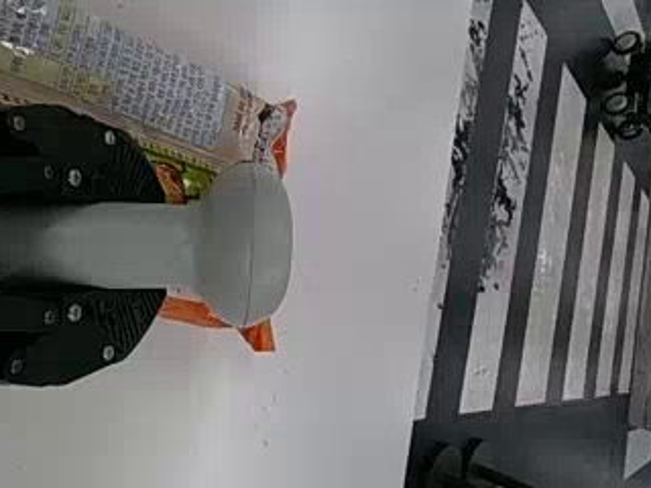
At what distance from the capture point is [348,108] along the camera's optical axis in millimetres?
400

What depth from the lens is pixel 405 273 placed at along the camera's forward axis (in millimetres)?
477

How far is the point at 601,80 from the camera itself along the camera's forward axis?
3.648 m

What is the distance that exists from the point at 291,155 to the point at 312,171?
0.025 metres

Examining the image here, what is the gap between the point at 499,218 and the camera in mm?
2433

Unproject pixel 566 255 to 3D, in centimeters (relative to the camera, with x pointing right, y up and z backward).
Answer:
(174.3, -8.1, -328.7)

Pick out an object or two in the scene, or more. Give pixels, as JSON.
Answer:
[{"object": "scanner", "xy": [257, 245]}]

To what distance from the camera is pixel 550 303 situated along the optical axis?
3.109 m

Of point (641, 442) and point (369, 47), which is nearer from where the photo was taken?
point (369, 47)

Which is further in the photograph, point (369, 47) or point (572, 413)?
point (572, 413)

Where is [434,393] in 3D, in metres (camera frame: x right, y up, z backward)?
(0.495, -0.685, -2.049)

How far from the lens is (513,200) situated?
8.371ft

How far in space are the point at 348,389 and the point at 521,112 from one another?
255.2cm

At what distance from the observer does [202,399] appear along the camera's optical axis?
306 millimetres

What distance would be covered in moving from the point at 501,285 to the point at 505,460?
110.6 centimetres

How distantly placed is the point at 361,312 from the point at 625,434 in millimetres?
6232

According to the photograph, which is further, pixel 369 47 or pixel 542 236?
pixel 542 236

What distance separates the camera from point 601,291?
160.10 inches
